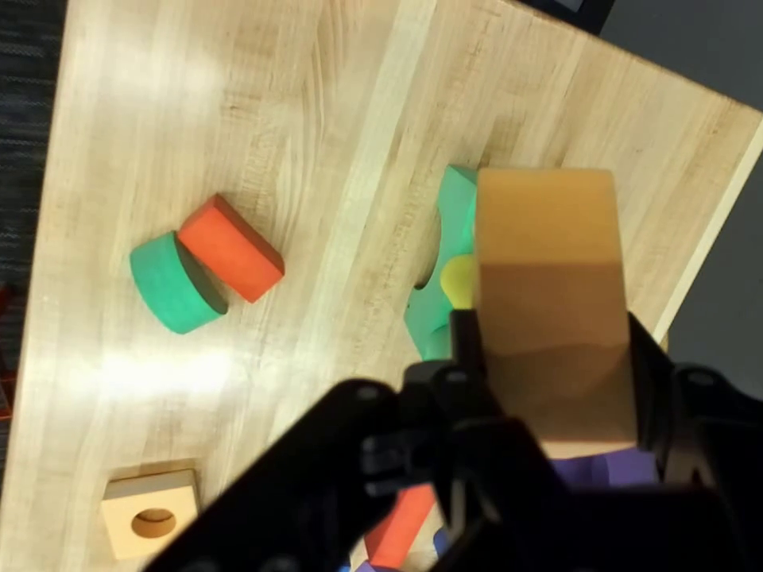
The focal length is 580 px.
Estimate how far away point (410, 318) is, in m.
0.527
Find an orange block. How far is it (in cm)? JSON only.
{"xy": [218, 237], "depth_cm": 43.1}
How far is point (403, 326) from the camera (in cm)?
55.2
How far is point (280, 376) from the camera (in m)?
0.537
